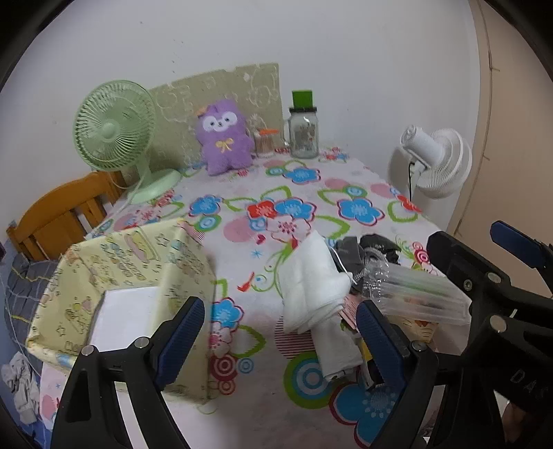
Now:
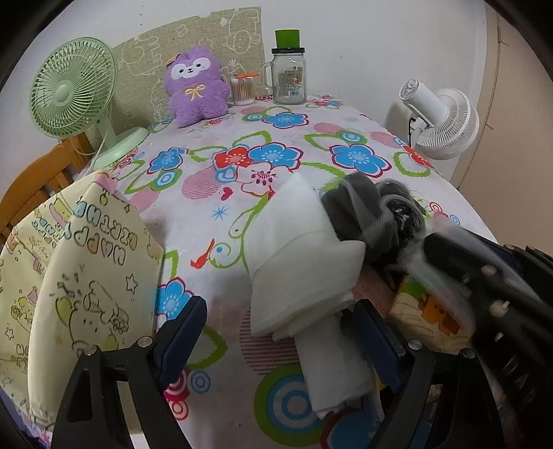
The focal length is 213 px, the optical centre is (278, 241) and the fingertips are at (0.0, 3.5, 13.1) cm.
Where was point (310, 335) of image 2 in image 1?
[320, 327]
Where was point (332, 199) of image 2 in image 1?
[335, 246]
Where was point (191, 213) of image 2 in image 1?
[234, 252]
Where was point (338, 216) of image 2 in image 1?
[339, 257]
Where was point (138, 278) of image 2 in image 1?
[205, 294]
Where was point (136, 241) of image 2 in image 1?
[203, 270]
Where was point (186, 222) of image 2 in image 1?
[231, 259]
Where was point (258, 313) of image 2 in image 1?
[288, 318]
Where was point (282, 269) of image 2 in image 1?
[304, 290]
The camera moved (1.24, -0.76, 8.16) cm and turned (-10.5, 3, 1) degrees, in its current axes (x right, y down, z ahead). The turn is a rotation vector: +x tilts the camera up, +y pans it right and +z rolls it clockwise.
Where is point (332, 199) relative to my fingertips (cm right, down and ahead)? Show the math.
Same point in image 1: (335, 246)
Lens distortion: small
Without the rotation = (335, 246) rotated by (10.5, -3, -1) degrees = (324, 206)
Disparity in x = 324 − 332 = -8 px, too small to triangulate
Depth by eye ≈ 14.0 cm
Right of the camera ≈ 3.7 cm
Down from the camera ≈ -2.9 cm
From the fingertips = (right, down, depth) − fingertips = (3.7, -2.9, 14.0) − (0.0, 3.5, 13.1) = (3.7, -6.4, 0.9) cm
Between the fingers? no
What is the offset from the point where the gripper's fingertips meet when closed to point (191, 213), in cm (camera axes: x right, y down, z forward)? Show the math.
Same point in image 1: (234, 252)
Lens distortion: too large to triangulate
Depth by eye ≈ 20.4 cm
Right of the camera ≈ -8.9 cm
Down from the camera ≈ -2.9 cm
From the fingertips = (right, down, depth) − fingertips = (-8.9, -2.9, 20.4) − (0.0, 3.5, 13.1) = (-8.9, -6.4, 7.3) cm
Between the fingers? no
